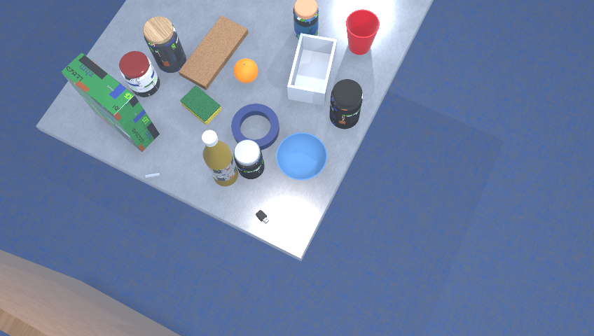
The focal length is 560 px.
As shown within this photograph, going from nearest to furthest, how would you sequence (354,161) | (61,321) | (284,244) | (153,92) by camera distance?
(61,321), (284,244), (153,92), (354,161)

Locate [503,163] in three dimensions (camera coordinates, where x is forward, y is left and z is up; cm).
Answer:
(215.7, -79.0, 1.7)

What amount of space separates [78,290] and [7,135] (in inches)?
39.06

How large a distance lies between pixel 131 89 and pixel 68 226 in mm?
938

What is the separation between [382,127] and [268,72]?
0.887 metres

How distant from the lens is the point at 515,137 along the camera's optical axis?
86.28 inches

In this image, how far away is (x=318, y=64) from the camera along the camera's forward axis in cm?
143.7

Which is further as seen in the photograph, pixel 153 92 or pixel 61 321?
pixel 153 92

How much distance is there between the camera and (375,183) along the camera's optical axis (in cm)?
214.1

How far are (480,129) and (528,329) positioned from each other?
0.761 meters

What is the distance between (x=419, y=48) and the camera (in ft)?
7.662

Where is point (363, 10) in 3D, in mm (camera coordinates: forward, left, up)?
(1380, -164, 385)

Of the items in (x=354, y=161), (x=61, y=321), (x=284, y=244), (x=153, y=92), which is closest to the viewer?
(x=61, y=321)

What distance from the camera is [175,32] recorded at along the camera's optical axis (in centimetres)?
133.3

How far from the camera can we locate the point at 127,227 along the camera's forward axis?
6.908 feet

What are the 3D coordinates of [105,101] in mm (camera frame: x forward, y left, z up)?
(1184, 403, 139)

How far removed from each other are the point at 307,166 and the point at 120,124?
43.5 centimetres

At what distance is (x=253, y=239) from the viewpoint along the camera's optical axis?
81.85 inches

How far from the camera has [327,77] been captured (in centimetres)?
135.4

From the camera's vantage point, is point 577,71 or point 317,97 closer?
point 317,97

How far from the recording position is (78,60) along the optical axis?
1.219 meters

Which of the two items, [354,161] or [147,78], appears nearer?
[147,78]

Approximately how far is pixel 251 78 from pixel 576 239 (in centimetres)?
139.4
